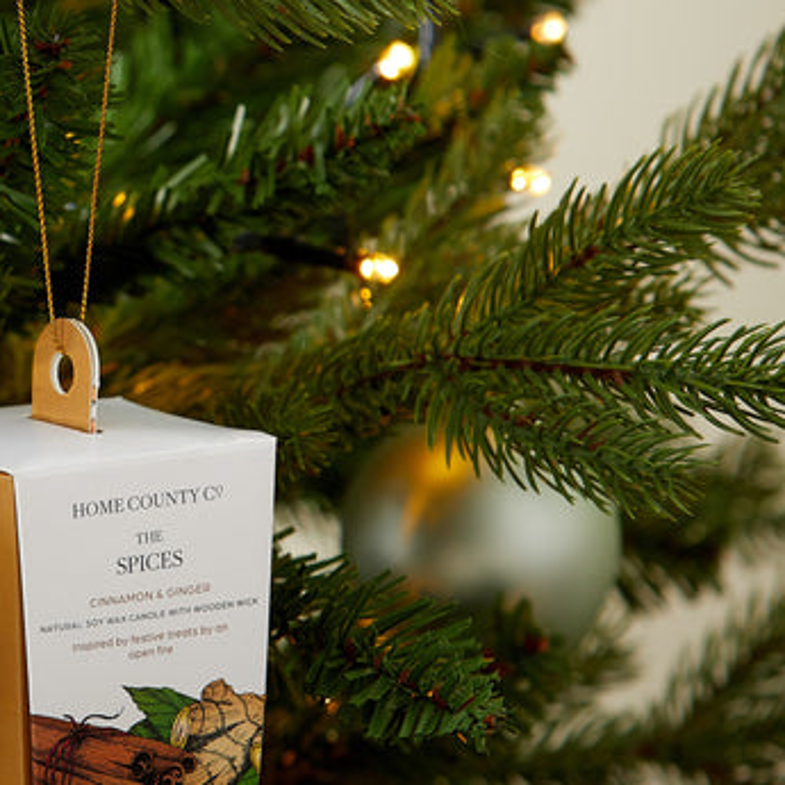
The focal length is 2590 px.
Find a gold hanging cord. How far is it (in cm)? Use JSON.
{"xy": [32, 128], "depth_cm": 49.4}
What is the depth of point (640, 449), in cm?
50.3
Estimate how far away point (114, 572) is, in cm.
47.9
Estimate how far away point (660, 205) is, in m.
0.528
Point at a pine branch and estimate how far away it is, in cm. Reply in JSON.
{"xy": [549, 358], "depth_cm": 51.5}
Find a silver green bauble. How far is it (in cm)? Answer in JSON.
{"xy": [481, 535], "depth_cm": 64.9}
